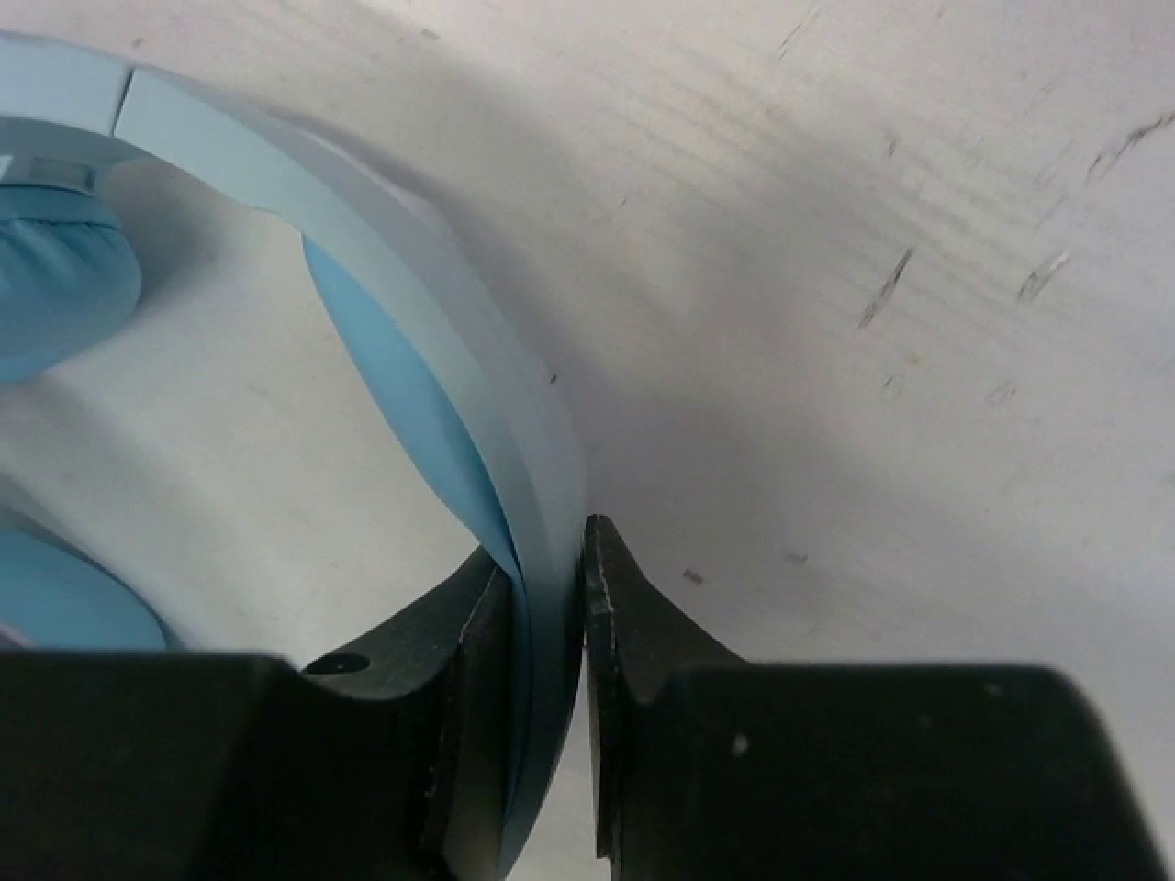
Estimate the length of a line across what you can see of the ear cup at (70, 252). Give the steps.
Physical size: about 3.1 cm
Edge pixels: (70, 191), (70, 355)
Size in the image = 355 - 191 = 164 px
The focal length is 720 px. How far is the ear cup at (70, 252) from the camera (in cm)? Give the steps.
Depth = focal length * physical size / size in the image = 720 * 3.1 / 164 = 13.6 cm
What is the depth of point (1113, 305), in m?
0.12
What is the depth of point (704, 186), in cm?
12.9
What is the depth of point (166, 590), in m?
0.19
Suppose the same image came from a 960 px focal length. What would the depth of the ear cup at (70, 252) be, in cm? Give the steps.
Depth = focal length * physical size / size in the image = 960 * 3.1 / 164 = 18.1 cm
